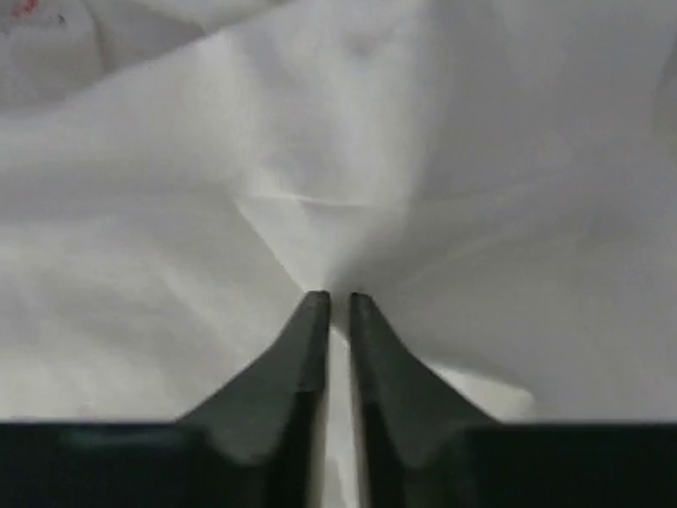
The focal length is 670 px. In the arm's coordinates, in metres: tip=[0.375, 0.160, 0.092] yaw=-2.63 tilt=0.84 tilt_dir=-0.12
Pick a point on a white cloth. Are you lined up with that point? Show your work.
White cloth: at (512, 69)
Going straight down, the gripper lands at: (412, 261)
Gap right in the image ≈ 0.007 m
Gap up in the image ≈ 0.044 m
Image right, in the arm's axes = (cos(yaw), sin(yaw)) = (cos(-2.63), sin(-2.63)) = (-0.872, -0.490)
Image up, in the arm's axes = (-sin(yaw), cos(yaw)) = (0.490, -0.872)
Move = gap right × image right + gap up × image up = 0.007 × (-0.872, -0.490) + 0.044 × (0.490, -0.872) = (0.015, -0.042) m
Target = tip + move = (0.375, 0.160) + (0.015, -0.042) = (0.390, 0.118) m
Distance to move = √(0.015² + (-0.042)²) = 0.045 m
Lined up (within 0.02 m)? 0.045 ≥ 0.02, so no
